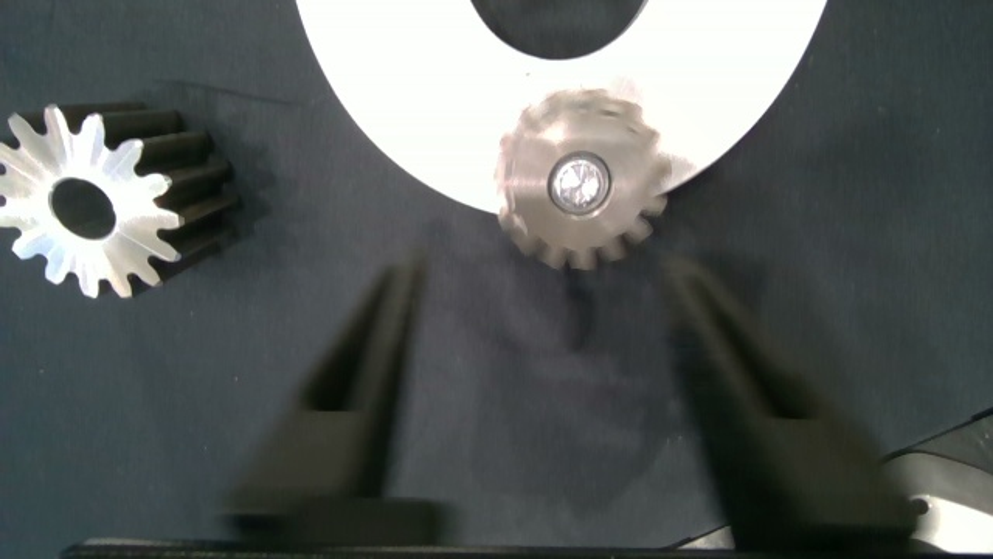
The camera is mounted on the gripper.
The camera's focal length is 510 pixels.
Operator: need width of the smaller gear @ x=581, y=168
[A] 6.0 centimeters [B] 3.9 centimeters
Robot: B
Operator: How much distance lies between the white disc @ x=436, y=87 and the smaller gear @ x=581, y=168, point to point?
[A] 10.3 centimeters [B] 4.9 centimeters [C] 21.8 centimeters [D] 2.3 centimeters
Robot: B
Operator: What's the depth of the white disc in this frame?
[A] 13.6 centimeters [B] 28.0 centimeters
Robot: A
